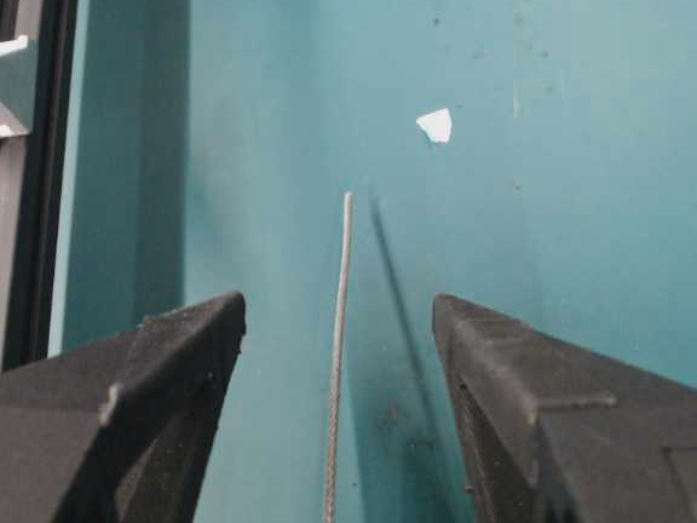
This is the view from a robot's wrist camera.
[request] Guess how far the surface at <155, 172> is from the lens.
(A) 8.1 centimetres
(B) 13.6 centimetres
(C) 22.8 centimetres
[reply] C
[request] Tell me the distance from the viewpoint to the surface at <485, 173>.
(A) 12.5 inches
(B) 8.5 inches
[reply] B
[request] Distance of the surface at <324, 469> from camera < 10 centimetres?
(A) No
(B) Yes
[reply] A
